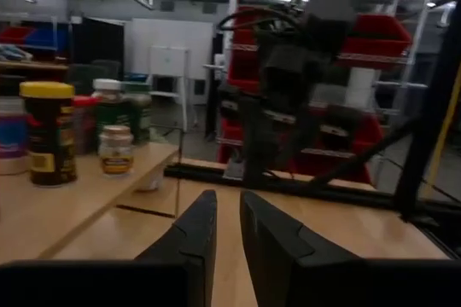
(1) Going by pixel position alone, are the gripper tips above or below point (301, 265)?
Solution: above
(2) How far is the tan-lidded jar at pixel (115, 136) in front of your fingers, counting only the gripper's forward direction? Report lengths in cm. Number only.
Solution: 21.6
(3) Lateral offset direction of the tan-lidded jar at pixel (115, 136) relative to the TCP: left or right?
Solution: left
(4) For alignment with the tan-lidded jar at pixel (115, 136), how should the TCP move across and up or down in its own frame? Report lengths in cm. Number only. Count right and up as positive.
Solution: -11.5, -3.3
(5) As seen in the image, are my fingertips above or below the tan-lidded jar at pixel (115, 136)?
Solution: below
